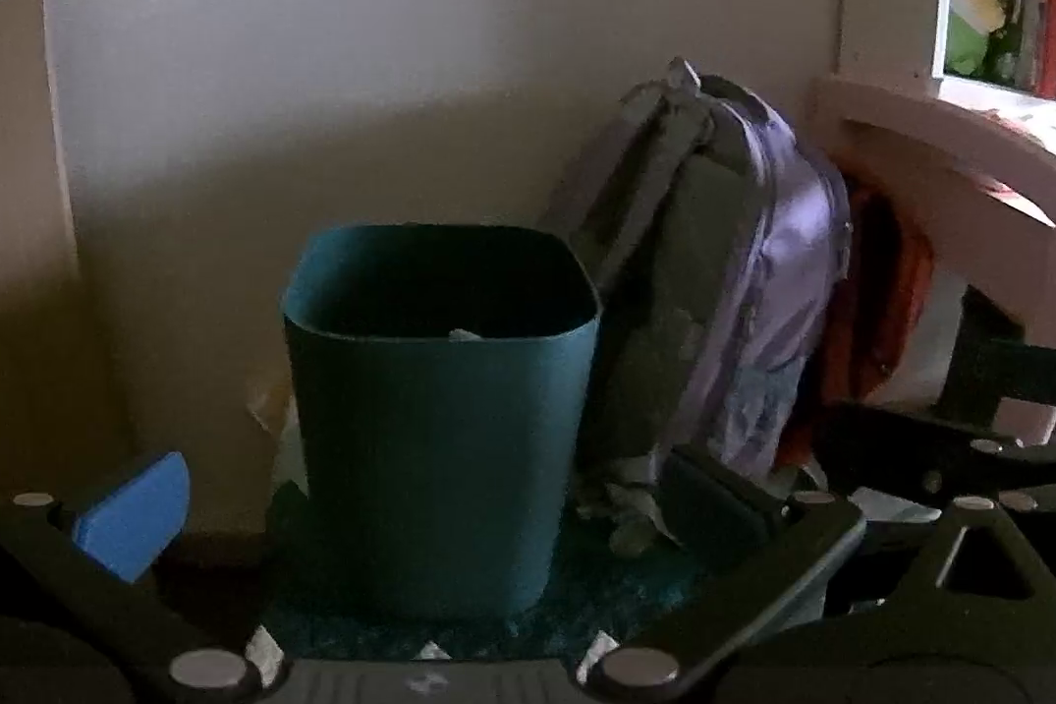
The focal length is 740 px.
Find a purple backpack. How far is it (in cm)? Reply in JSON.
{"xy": [738, 298], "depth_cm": 60.7}
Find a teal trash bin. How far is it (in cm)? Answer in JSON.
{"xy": [438, 408], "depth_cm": 47.1}
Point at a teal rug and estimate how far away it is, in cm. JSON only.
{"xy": [631, 595], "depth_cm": 60.0}
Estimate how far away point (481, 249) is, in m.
0.659
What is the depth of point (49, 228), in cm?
75.3
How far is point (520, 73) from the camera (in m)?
0.838
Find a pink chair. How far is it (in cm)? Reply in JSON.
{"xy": [1003, 219], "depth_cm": 53.4}
